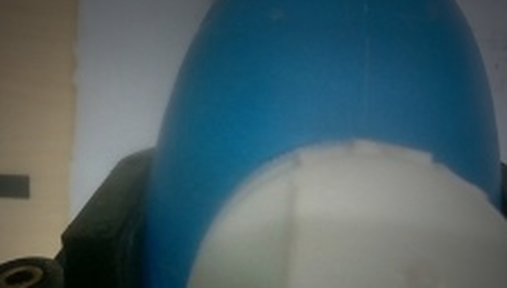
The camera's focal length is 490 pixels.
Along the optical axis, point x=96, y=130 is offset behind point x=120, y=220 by 13.2 in.
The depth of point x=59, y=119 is 16.7 in.
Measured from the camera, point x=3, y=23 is 16.4 in away.
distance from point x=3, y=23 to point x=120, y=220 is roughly 15.9 in
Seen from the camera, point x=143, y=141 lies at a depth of 16.3 in.
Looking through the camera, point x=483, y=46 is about 16.4 in away.
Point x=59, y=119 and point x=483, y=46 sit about 14.5 in from each other.
